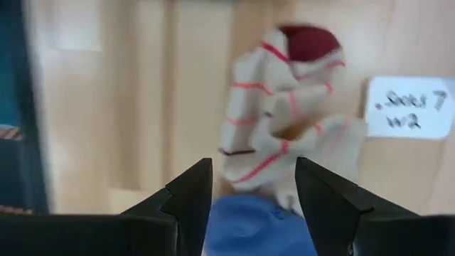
1. Please work out how wide the maroon fabric garment is. Give it in centimetres. Round it.
2
2. What's the depth of the maroon fabric garment in this frame (centimetres)? Round it.
12
3. What is the direct line distance between the maroon fabric garment at (311,42) and the paper tag at (409,105) (centimetres)? Round it.
7
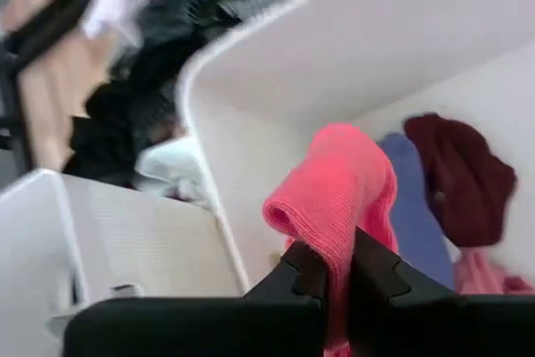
4. What's the depth of the maroon garment at (471,179) in this frame (centimetres)? Round it.
29
5. What is the direct line distance between the blue garment at (413,222) and the bright pink knitted sock at (334,194) (centimetres)? Round it.
20
